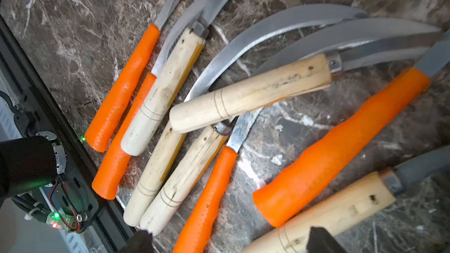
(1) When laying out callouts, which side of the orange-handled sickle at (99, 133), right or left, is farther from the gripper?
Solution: left
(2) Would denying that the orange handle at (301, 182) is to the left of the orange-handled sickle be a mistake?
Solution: no
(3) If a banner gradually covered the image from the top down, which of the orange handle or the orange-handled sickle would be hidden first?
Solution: the orange-handled sickle
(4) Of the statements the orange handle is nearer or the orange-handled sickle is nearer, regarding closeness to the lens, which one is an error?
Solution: the orange-handled sickle is nearer
